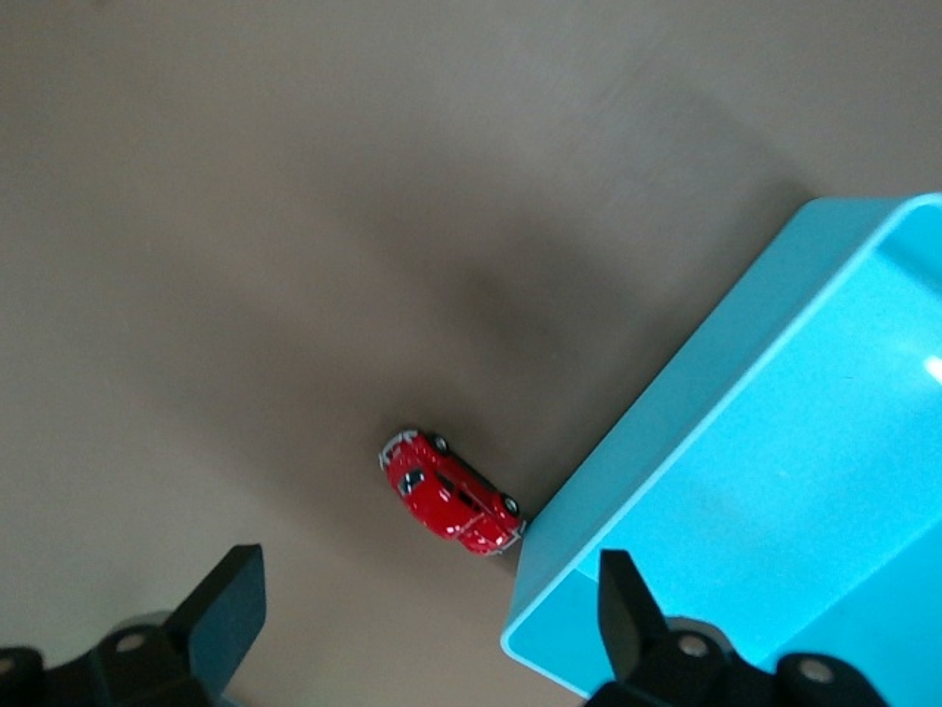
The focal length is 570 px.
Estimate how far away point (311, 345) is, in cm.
39.1
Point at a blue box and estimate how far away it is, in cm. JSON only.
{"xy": [767, 485], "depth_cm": 39.1}
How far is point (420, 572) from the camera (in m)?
0.45
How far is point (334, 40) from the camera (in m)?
0.32
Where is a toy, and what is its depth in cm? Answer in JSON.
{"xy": [446, 494], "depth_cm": 38.1}
